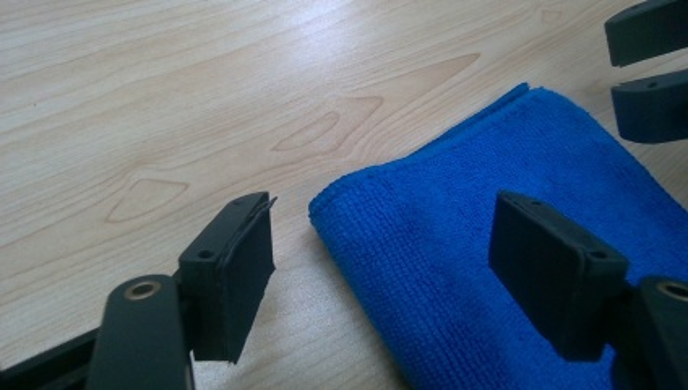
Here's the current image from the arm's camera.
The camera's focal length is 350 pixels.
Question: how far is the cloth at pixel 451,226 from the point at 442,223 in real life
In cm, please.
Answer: About 0.5 cm.

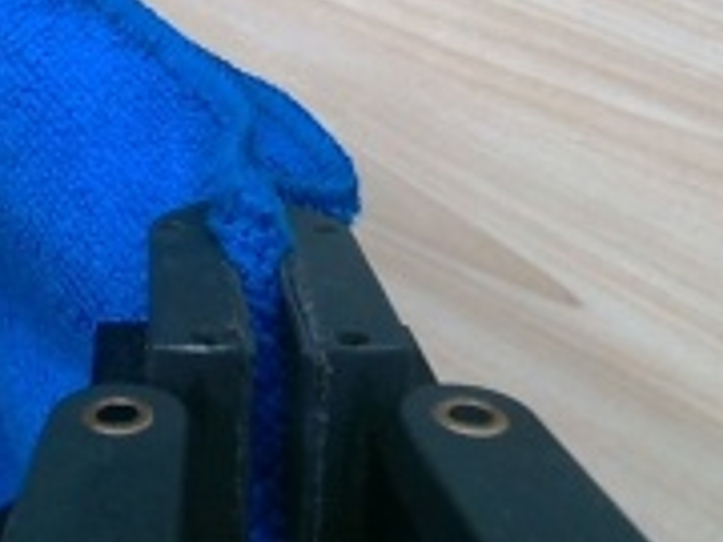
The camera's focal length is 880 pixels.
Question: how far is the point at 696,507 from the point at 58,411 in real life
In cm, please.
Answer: About 19.6 cm.

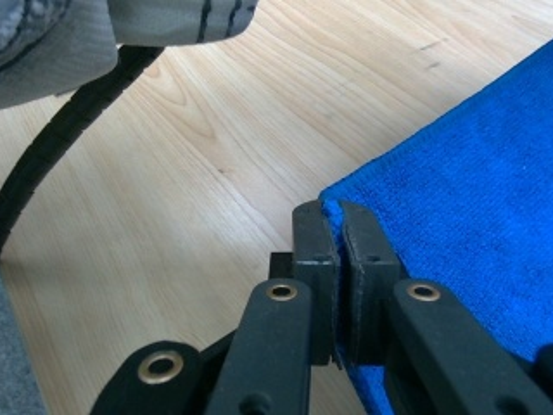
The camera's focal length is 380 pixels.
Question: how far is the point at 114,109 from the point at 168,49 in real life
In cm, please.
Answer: About 7.6 cm.

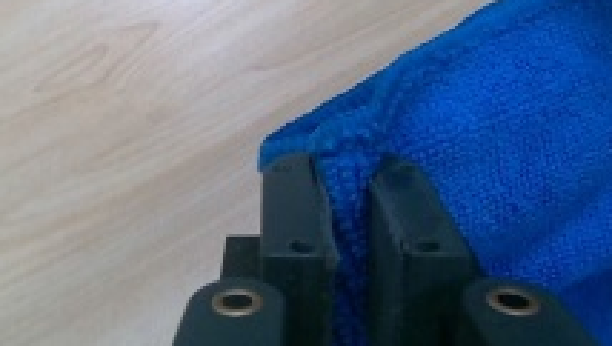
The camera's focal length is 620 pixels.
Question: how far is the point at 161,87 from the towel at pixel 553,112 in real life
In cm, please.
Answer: About 17.3 cm.

